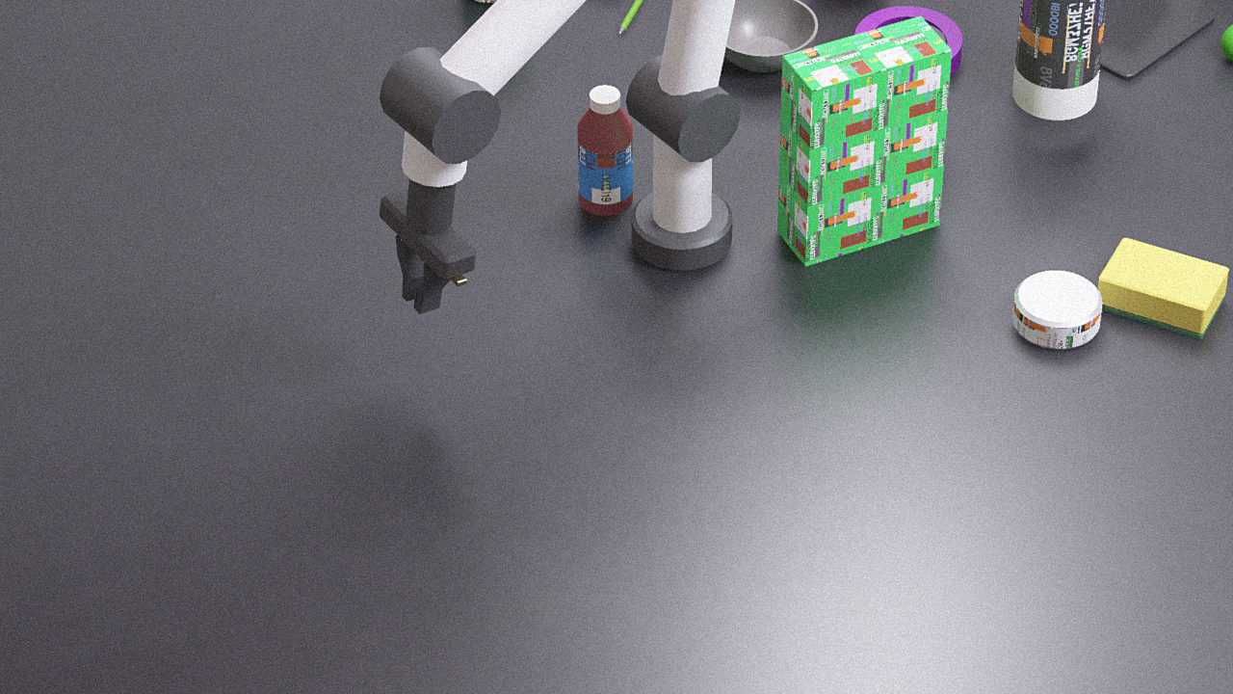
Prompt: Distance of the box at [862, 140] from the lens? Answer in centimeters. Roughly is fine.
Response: 356 centimetres.

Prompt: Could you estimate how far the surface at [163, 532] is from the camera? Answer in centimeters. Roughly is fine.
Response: 335 centimetres.

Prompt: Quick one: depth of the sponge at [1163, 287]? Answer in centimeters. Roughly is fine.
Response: 354 centimetres.

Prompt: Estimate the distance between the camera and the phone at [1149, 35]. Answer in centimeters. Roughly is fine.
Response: 391 centimetres.

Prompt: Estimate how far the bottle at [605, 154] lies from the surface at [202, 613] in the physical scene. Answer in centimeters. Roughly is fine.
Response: 67 centimetres.

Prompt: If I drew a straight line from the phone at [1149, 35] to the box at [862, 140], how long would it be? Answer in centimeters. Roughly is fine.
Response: 50 centimetres.

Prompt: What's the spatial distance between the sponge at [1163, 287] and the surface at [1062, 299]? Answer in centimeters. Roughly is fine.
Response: 10 centimetres.

